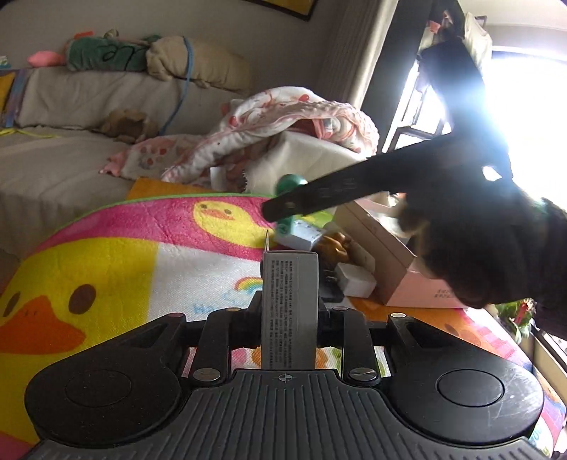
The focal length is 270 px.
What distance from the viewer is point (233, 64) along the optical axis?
0.917 m

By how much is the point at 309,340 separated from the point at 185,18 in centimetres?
138.2

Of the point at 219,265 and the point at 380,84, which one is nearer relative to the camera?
the point at 219,265

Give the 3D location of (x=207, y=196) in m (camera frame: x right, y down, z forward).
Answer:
(-0.118, -0.057, 0.392)

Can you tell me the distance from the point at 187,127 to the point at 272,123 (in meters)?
0.618

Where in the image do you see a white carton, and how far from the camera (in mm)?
(289, 301), 95 mm

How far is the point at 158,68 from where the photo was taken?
77.7 centimetres

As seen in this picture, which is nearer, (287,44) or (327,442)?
(327,442)

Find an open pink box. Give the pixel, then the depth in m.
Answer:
(400,276), 0.265 m

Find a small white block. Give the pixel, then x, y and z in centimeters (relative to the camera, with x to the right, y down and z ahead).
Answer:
(354,283), at (7.4, 5.2, 26.9)

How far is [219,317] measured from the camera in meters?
0.093

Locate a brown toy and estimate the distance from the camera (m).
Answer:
(333,243), 0.308 m

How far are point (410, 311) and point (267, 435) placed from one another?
0.292m

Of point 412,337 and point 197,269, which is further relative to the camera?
point 197,269

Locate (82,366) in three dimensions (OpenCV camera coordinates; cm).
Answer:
(-5.7, 3.8, 5.1)

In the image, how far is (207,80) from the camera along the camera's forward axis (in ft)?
2.919

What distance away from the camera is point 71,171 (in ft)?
1.521

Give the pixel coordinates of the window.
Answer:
[524, 105]

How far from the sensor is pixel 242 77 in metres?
0.946

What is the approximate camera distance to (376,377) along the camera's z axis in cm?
6.0

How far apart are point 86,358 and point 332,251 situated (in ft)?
0.896

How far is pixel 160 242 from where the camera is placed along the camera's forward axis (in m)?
0.234
